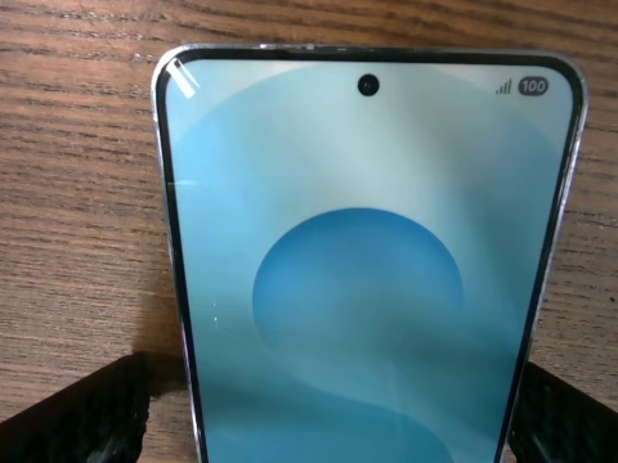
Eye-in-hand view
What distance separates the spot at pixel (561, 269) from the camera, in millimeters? 84 mm
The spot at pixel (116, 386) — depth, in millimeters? 85 mm
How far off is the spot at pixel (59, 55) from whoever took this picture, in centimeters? 8 cm
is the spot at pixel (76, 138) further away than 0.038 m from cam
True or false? true
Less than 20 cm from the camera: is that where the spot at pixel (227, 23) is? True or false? true
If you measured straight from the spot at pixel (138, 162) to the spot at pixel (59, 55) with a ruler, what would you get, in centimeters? 2 cm
